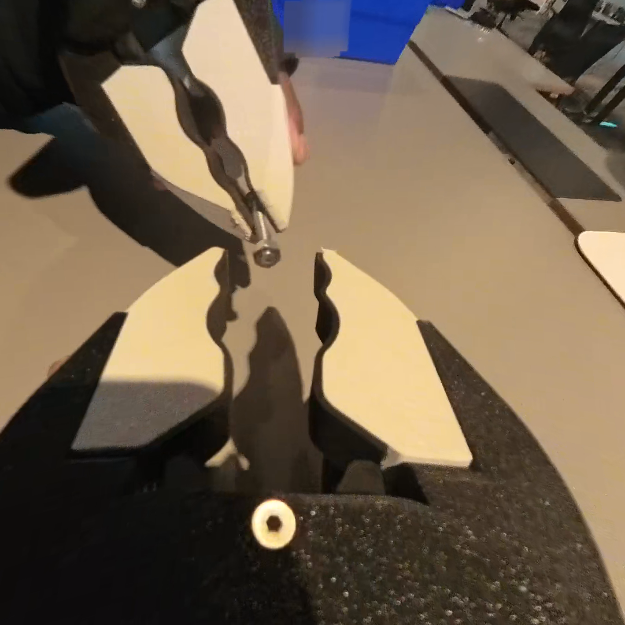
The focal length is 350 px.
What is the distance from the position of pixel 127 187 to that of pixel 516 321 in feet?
0.92

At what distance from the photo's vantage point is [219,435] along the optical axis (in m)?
0.08

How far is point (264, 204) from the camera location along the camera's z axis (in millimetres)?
138

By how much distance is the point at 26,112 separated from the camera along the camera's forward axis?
0.650ft

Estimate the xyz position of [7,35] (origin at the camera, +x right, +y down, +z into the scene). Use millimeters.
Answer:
(-168, -153, 160)

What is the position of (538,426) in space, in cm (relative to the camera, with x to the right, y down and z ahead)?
(12.0, 5.9, 21.9)

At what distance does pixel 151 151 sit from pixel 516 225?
30.7 cm

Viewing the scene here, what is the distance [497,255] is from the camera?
0.29 metres

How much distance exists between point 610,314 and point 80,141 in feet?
1.35

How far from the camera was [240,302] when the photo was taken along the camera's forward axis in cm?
20.1

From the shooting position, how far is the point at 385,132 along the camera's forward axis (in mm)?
356

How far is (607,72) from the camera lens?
468.2 centimetres

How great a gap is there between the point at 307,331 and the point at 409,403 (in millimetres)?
133

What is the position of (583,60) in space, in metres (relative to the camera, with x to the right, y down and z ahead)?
(1.792, -1.723, 2.446)

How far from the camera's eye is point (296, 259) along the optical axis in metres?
0.23

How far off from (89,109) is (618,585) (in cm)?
30.8

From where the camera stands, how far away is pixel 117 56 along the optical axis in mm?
130
